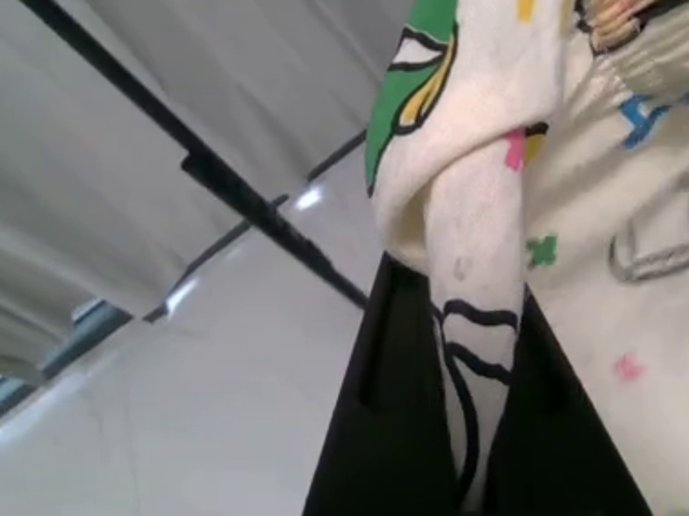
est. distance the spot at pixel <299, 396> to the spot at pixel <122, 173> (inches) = 28.5
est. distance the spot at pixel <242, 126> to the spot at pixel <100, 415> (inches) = 34.8
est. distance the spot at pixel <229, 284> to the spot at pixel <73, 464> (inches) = 24.7
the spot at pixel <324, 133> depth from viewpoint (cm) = 165.8
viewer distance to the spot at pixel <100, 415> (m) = 1.680
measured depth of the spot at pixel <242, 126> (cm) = 154.4
